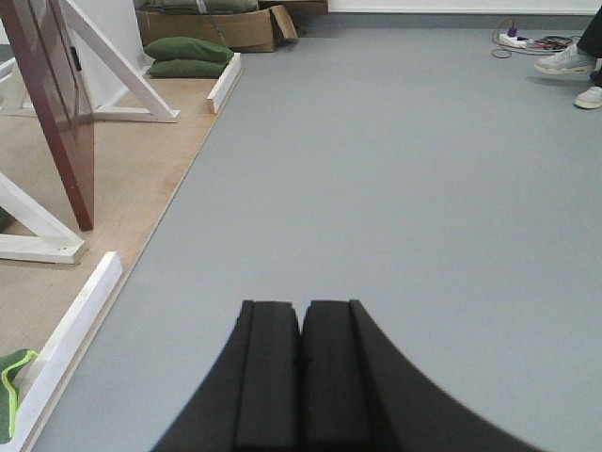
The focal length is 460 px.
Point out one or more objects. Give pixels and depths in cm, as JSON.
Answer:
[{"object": "grey floor", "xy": [395, 169], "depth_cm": 182.0}, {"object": "plywood platform", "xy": [142, 169], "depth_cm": 182.4}]

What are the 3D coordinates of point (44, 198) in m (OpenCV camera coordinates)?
(-0.910, -0.047, 1.676)

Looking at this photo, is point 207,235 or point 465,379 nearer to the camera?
point 465,379

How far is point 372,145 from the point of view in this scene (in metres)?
1.976

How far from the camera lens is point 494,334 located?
1189mm

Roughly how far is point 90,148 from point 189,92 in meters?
0.710

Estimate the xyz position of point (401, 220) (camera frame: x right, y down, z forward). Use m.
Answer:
(0.340, 0.032, 1.568)

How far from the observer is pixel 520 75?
2.578m

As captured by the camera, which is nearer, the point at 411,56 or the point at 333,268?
the point at 333,268

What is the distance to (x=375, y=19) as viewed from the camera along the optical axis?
3301 mm

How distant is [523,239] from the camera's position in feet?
4.855

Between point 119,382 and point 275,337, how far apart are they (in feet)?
3.634

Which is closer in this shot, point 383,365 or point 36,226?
point 383,365

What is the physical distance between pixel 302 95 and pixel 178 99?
0.629m

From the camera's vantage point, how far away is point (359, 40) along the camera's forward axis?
10.193 ft

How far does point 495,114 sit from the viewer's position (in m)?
2.198

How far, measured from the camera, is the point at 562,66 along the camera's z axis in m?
2.397

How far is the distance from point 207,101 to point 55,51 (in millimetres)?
723
